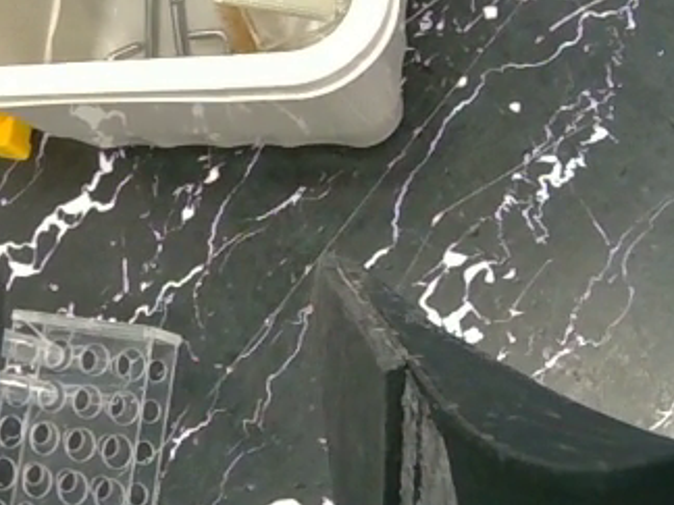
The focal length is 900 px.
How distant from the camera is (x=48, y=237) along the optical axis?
463mm

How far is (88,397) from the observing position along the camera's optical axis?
431 millimetres

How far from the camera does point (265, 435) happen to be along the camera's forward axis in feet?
1.359

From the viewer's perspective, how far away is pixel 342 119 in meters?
0.371

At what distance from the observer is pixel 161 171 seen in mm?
454

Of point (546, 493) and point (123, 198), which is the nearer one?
point (546, 493)

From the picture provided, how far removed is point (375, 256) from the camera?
0.418 m

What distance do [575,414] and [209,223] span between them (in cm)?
36.7

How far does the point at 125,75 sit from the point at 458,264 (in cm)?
17.7

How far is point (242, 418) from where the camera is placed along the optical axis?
41.9cm

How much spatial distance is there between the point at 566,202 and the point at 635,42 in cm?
7.8

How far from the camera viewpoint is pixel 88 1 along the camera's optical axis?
1.512 feet

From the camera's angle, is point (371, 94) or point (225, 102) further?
point (371, 94)

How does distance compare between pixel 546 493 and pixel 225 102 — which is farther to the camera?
pixel 225 102

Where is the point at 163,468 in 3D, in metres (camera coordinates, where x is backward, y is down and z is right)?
(-0.423, 0.100, -0.082)

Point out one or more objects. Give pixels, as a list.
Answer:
- clear well tray (73, 493)

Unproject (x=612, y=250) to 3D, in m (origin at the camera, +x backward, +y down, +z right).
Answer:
(-0.394, -0.002, 0.112)

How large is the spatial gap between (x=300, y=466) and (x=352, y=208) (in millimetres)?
118
